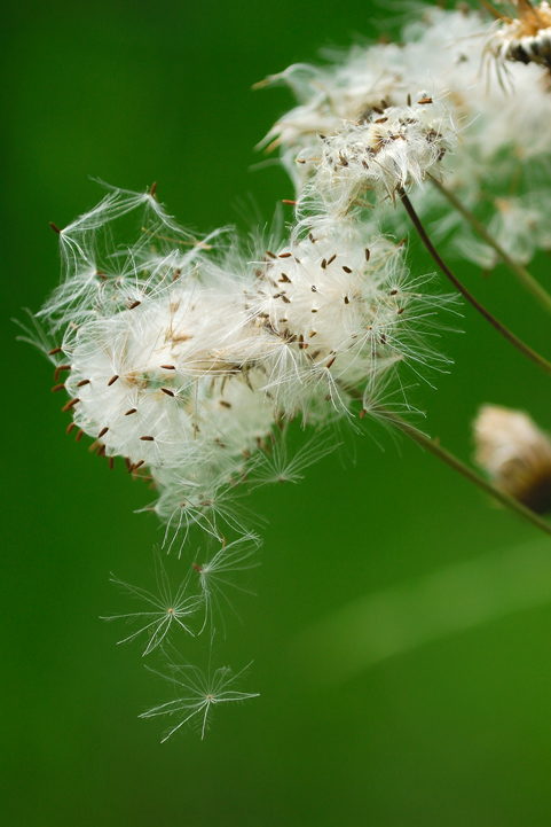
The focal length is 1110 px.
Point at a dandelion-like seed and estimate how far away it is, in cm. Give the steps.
Pixel: (198, 695)
Endpoints: (141, 717), (250, 664)
Span in the image = √((250 − 141)² + (717 − 664)²) = 121 px
Real span ≈ 1.4 cm
Distance from the camera = focal length × real span / span in the image = 1110 × 1.4 / 121 = 12.8 cm
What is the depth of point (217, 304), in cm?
12.7
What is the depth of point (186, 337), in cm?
12.4
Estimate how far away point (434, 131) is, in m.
0.122
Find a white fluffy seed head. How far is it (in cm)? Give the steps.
Pixel: (222, 344)
Endpoints: (64, 382), (435, 299)
Span in the image = √((435 − 64)² + (382 − 299)²) = 380 px
Real span ≈ 4.3 cm
Distance from the camera = focal length × real span / span in the image = 1110 × 4.3 / 380 = 12.6 cm
